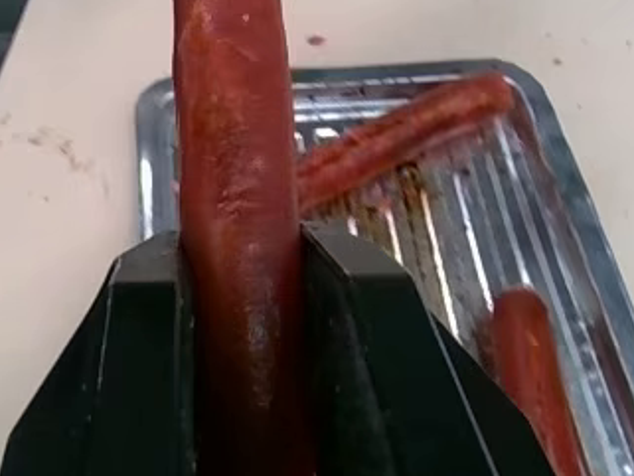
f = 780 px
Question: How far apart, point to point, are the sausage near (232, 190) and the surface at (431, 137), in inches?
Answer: 6.6 inches

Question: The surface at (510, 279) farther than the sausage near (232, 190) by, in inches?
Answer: 6.0 inches

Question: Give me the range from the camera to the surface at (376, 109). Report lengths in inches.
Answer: 10.1 inches

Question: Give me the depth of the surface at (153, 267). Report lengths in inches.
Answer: 3.3 inches

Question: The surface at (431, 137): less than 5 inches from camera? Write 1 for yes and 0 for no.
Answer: 0

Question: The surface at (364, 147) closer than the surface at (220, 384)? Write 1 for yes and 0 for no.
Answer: 0

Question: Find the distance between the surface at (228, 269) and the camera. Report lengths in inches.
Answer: 3.4 inches

